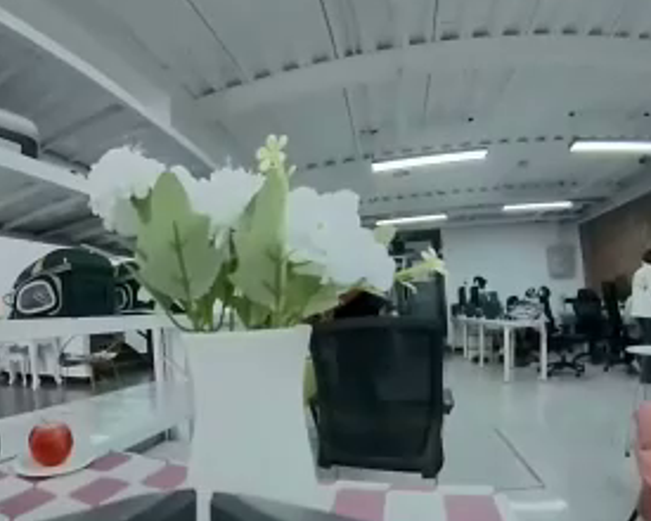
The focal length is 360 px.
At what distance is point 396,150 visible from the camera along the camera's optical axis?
4.543m

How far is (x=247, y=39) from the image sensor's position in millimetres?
2321

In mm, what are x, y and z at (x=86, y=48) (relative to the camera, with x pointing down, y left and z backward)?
(-1262, 1220, -1602)

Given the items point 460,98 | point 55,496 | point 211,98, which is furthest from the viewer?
point 460,98

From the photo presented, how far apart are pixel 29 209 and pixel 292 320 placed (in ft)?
4.133

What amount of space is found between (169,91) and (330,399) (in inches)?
95.25

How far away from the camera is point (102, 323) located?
87.6 centimetres

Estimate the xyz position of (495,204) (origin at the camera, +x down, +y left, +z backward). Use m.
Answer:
(-0.858, -2.563, -5.549)

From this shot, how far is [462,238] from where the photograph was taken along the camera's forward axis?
5.807 m

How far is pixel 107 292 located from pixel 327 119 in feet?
9.912

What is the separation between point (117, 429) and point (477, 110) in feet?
13.420

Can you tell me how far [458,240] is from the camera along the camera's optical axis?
19.071ft

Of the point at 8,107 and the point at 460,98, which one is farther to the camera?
the point at 460,98

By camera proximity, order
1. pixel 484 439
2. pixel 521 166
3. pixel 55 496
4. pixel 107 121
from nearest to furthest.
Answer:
pixel 55 496
pixel 107 121
pixel 484 439
pixel 521 166

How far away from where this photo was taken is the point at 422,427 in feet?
4.099

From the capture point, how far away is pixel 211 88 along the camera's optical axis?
2.776 metres

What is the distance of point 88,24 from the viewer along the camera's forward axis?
1.600 m

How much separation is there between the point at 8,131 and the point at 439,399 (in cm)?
165.2

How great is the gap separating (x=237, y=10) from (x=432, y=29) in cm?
134.3

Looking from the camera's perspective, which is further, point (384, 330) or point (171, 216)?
point (384, 330)

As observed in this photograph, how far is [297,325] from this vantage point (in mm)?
194

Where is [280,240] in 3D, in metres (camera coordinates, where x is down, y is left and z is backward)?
(-0.009, 0.019, -0.154)

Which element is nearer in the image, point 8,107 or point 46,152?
point 8,107
